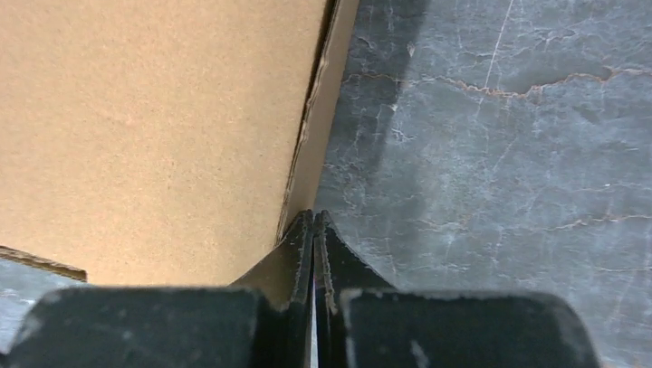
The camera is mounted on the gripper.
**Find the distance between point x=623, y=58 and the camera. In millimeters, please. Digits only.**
151

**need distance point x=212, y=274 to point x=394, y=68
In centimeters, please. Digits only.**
10.7

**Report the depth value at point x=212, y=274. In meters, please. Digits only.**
0.123

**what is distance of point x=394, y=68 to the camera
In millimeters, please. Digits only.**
162

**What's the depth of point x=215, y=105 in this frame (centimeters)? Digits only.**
11.8

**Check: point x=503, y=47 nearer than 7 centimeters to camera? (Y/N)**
N

